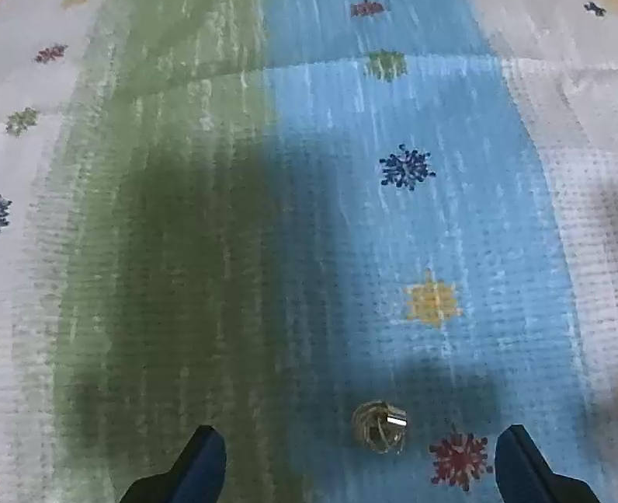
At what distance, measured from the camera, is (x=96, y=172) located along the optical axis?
19.8 cm

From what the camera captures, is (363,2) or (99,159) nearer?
(99,159)

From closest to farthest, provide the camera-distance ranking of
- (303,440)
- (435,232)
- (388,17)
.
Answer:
(303,440) → (435,232) → (388,17)

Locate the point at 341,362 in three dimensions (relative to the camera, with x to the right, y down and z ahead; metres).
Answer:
(0.011, 0.038, 0.160)

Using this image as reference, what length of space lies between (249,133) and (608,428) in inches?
7.48

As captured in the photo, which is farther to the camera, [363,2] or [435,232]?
[363,2]

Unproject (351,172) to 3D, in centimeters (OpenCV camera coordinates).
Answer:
(1.7, -3.2, 19.4)

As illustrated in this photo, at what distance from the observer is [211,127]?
20.7 centimetres

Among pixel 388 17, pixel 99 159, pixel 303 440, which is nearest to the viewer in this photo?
pixel 303 440

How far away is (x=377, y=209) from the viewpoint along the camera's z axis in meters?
0.186

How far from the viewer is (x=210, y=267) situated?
0.177 meters

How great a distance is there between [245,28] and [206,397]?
7.41 inches

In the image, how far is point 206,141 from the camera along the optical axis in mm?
203

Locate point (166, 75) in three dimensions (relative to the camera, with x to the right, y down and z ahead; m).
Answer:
(-0.073, -0.090, 0.224)

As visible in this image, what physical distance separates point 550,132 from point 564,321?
0.091 metres

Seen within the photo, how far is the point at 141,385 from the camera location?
15.6 centimetres

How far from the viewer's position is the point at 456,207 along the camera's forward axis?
184 mm

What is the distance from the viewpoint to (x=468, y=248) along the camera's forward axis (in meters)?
0.177

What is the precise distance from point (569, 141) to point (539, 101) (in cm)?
2.6

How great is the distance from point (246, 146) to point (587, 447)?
18.2 centimetres

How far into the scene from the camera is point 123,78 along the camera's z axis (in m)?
0.225

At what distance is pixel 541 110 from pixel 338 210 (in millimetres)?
113
